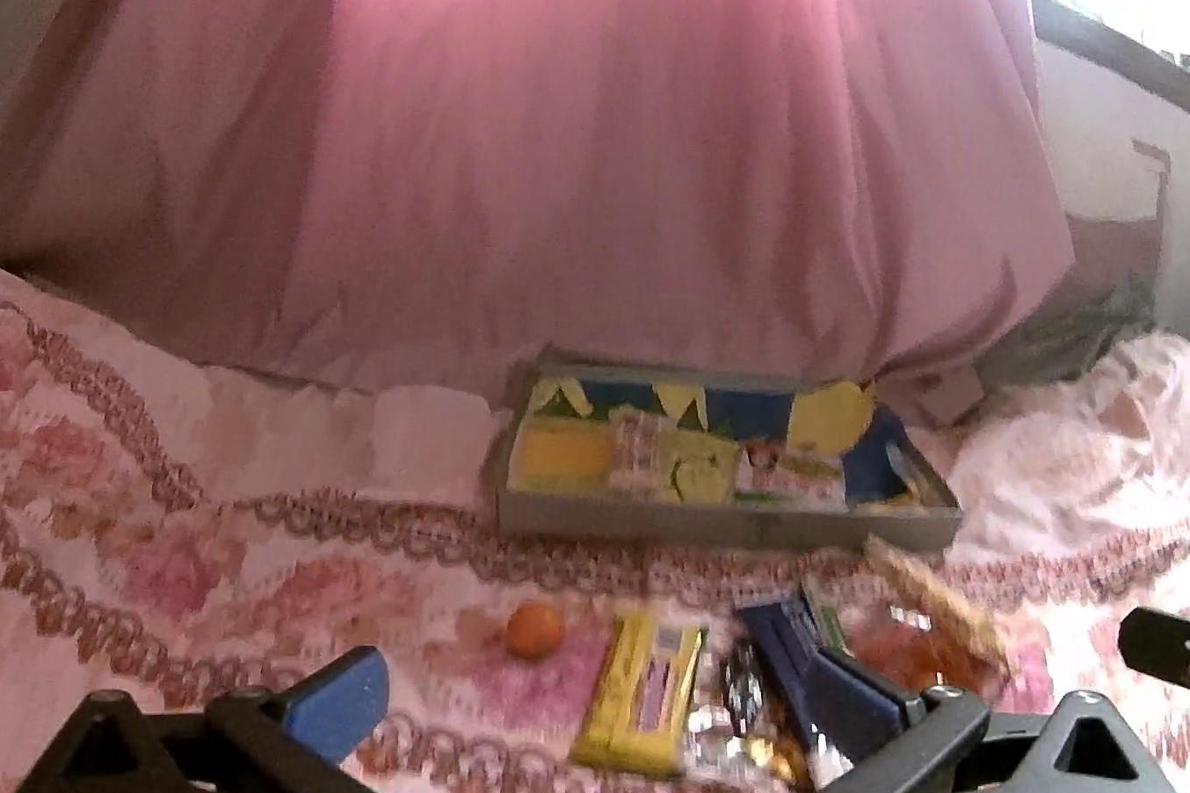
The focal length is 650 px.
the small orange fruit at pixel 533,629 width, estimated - 0.03 metres
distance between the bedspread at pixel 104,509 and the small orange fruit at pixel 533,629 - 0.34 metres
